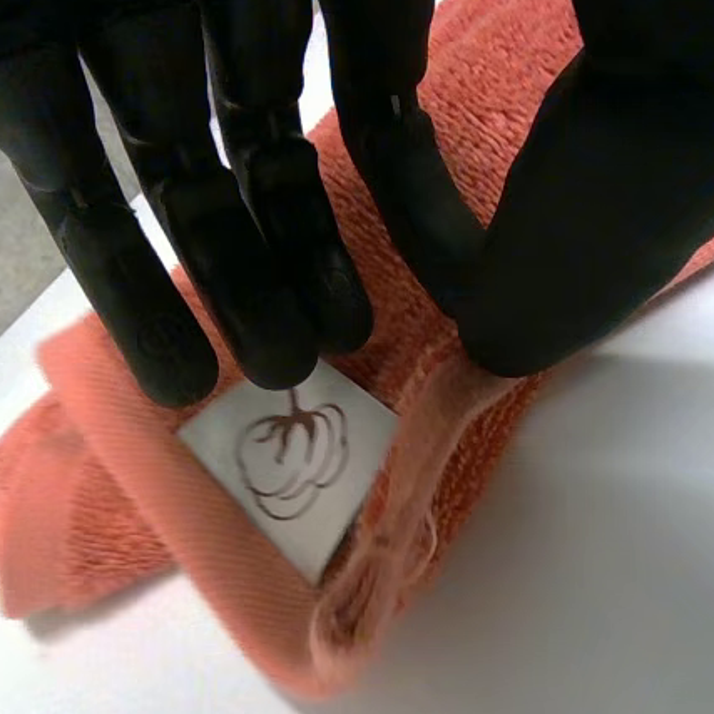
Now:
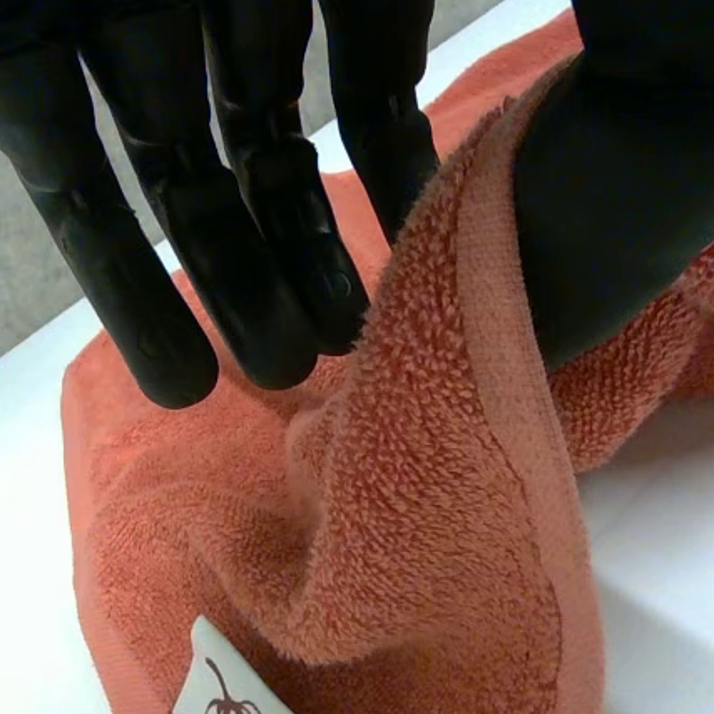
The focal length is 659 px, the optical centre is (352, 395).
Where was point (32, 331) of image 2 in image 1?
out of view
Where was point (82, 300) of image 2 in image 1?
out of view
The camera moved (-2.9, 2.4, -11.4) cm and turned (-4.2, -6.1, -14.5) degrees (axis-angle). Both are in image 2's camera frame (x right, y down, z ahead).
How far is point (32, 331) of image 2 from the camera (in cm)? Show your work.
Match in image 1: out of view, so can't triangulate
Estimated depth ≈ 59.2 cm
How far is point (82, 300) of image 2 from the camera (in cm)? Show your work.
Match in image 1: out of view, so can't triangulate
Estimated depth ≈ 59.8 cm
